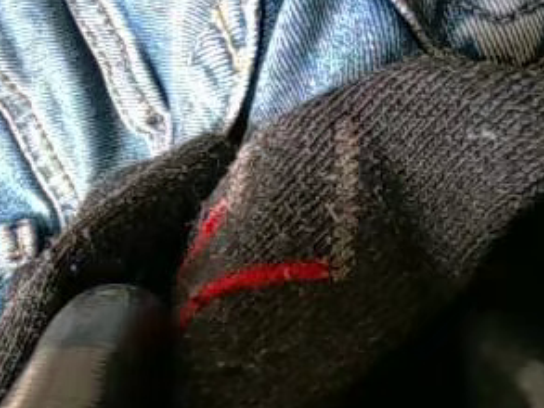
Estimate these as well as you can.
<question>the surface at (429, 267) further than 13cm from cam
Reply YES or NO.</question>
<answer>NO</answer>
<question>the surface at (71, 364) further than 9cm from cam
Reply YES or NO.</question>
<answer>NO</answer>
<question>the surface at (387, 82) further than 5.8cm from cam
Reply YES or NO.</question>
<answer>YES</answer>
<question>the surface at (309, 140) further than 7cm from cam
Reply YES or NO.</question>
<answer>YES</answer>
